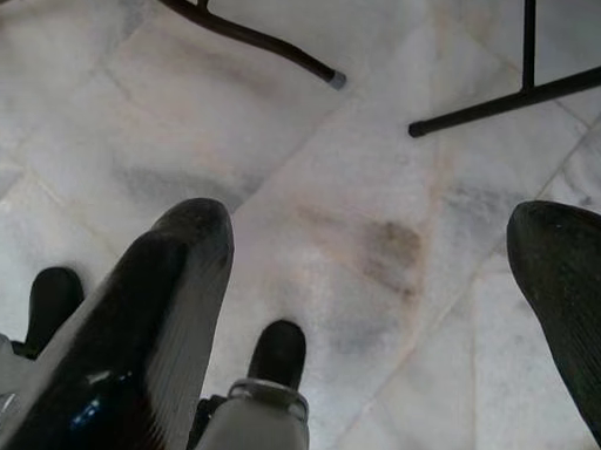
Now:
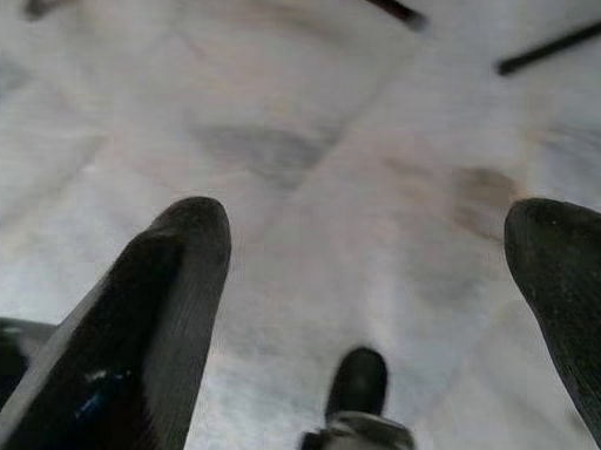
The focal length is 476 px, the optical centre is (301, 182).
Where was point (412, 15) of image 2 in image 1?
[334, 75]
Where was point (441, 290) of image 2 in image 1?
[349, 337]
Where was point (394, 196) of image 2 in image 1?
[309, 246]
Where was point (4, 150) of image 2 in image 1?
out of view
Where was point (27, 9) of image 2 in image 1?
out of view
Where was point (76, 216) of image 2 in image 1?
out of view
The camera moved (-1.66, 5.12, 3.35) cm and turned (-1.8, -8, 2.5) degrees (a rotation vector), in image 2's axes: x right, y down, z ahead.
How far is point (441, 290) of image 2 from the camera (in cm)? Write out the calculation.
In image 1: (349, 337)
Lens distortion: small
Without the rotation = (349, 337) rotated by (1.8, 8, -2.5) degrees = (423, 321)
Shift in y = 321 − 290 = 31 px
Pixels from centre = 321 − 182 = 139 px
Depth = (focal length × move down − pixels from centre × move ahead) / shift = (476 × 5.12 − 139 × 3.35) / 31 = (2437.12 − 465.65) / 31 = 1971.47 / 31 = 63.6 cm
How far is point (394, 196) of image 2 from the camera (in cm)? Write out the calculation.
In image 1: (309, 246)
Lens distortion: small
Without the rotation = (309, 246) rotated by (1.8, 8, -2.5) degrees = (378, 230)
Shift in y = 230 − 196 = 34 px
Pixels from centre = 230 − 182 = 48 px
Depth = (focal length × move down − pixels from centre × move ahead) / shift = (476 × 5.12 − 48 × 3.35) / 34 = (2437.12 − 160.8) / 34 = 2276.32 / 34 = 67.0 cm
